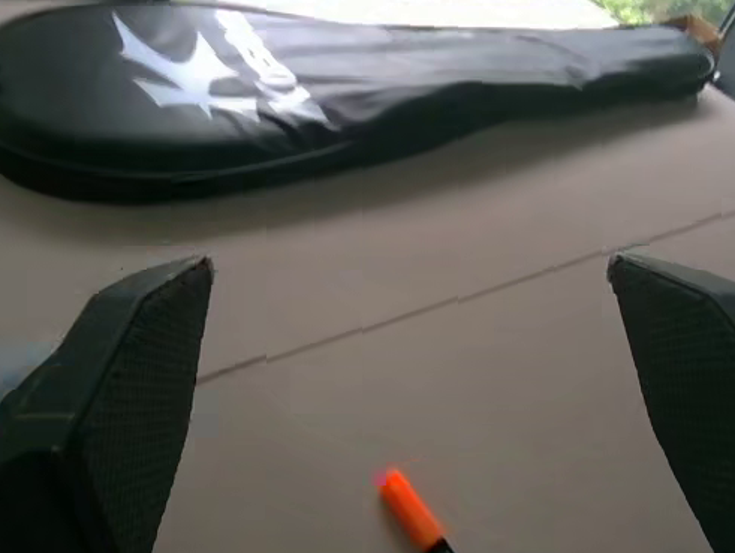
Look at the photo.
Question: For the log: distance between the black racket bag near [318, 72] and point [427, 508]? Give it in centimetres.
Answer: Around 34.5cm

Question: Where along the depth axis is the black racket bag near [318, 72], counting from the camera? Give it in centimetres.
Answer: Around 47.2cm

Question: Which is closest to the camera between point [389, 318] and point [249, 111]?
Answer: Point [389, 318]

Question: Distance between point [241, 228] and point [479, 203] please
Give it in centimetres.
Answer: Around 18.3cm

Question: Find the depth of point [241, 228]. Give it in centimetres.
Answer: Around 38.6cm

Question: From where this photo was taken, how far away is point [479, 203]? Give it in centimetres.
Answer: Around 45.4cm

Question: Let me know whether point [427, 508] is farther from the camera than 65cm.
Answer: No

Question: What distance is point [677, 429] from the camera at? Give it in centimetres.
Answer: Around 8.3cm

